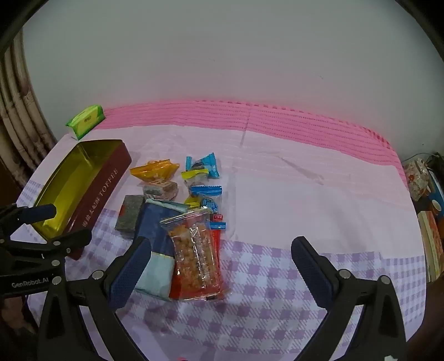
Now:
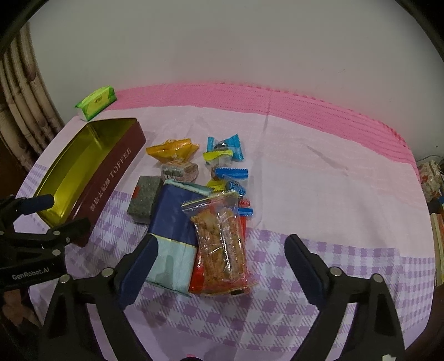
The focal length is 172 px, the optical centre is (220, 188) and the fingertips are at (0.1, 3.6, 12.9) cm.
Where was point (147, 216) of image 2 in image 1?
[132, 231]
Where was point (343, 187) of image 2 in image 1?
[318, 196]
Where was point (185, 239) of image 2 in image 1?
[164, 251]
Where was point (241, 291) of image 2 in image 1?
[215, 297]
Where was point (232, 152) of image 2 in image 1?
[208, 170]
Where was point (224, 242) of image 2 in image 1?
[196, 253]
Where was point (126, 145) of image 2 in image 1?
[113, 165]
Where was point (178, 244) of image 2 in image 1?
[158, 255]
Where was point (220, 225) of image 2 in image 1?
[192, 238]
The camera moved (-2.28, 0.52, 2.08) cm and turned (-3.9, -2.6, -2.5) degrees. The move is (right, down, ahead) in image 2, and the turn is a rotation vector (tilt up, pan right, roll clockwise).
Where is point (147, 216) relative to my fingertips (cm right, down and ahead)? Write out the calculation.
Same point in image 1: (132, 231)
Lens distortion: too large to triangulate
Estimated depth ≈ 18.7 cm
Right of the camera ≈ -8.6 cm
Down from the camera ≈ 3.3 cm
Offset = (right, down, depth) - fingertips = (-8.6, 3.3, 18.7) - (0.1, 3.6, 12.9) = (-8.7, -0.3, 5.8) cm
Between the fingers? no
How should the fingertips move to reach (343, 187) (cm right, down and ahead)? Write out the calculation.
Same point in image 1: (318, 196)
Lens distortion: too large to triangulate
Estimated depth ≈ 21.9 cm
Right of the camera ≈ 19.4 cm
Down from the camera ≈ -0.1 cm
Offset = (right, down, depth) - fingertips = (19.4, -0.1, 21.9) - (0.1, 3.6, 12.9) = (19.3, -3.7, 9.0) cm
Between the fingers? no
